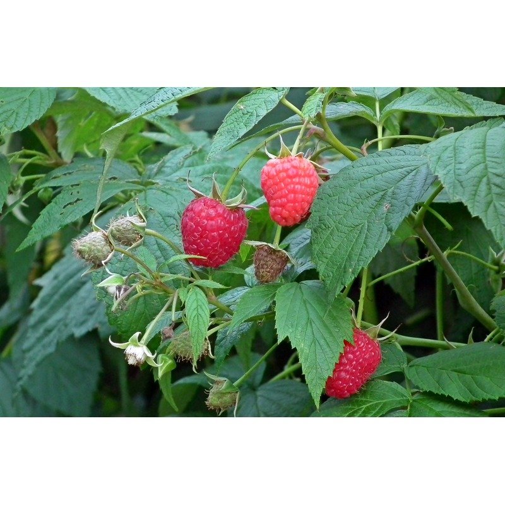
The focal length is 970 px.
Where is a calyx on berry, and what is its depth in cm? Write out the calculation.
Position in the image: (219, 198)
Opposite edges: (186, 183), (255, 207)
Size in the image = √((255 - 186)² + (207 - 183)²) = 73 px
Physical size ≈ 2.5 cm
Distance from the camera = focal length · physical size / size in the image = 970 · 2.5 / 73 = 33.2 cm
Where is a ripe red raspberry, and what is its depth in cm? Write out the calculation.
Position in the image: (354, 365)
Opposite edges: (334, 397), (372, 338)
Size in the image = √((372 - 334)² + (397 - 338)²) = 70 px
Physical size ≈ 2.4 cm
Distance from the camera = focal length · physical size / size in the image = 970 · 2.4 / 70 = 33.3 cm
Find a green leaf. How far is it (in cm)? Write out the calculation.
Position in the image: (363, 210)
Opposite edges: (318, 269), (414, 147)
Size in the image = √((414 - 318)² + (269 - 147)²) = 155 px
Physical size ≈ 5.1 cm
Distance from the camera = focal length · physical size / size in the image = 970 · 5.1 / 155 = 31.9 cm
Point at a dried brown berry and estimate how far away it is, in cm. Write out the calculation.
Position in the image: (269, 263)
Opposite edges: (264, 283), (273, 247)
Size in the image = √((273 - 264)² + (283 - 247)²) = 37 px
Physical size ≈ 1.3 cm
Distance from the camera = focal length · physical size / size in the image = 970 · 1.3 / 37 = 34.1 cm
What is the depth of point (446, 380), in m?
0.333
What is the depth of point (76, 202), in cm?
40.1
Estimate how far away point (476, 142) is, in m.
0.319
